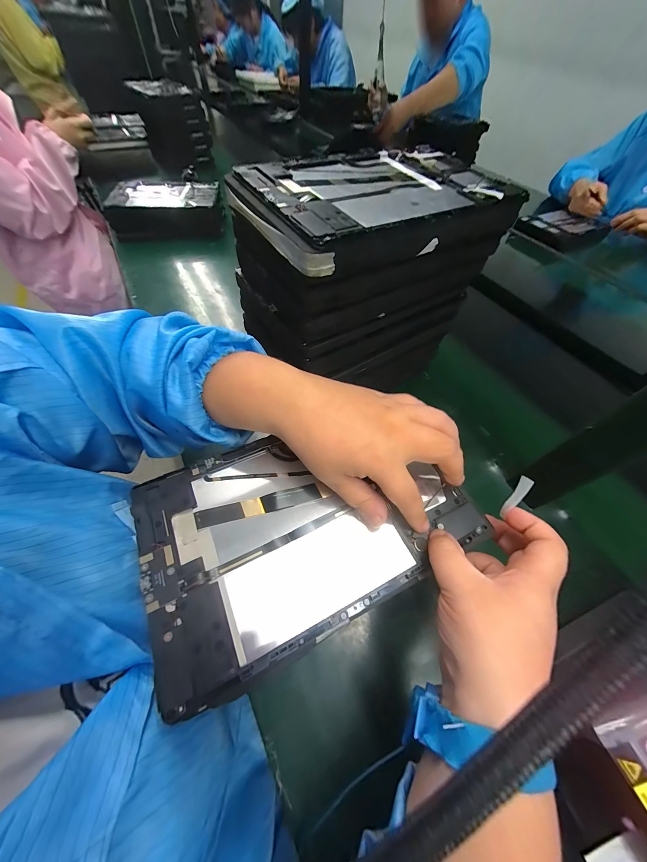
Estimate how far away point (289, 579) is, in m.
0.21
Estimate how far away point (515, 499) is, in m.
0.20
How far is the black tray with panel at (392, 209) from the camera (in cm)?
25.5
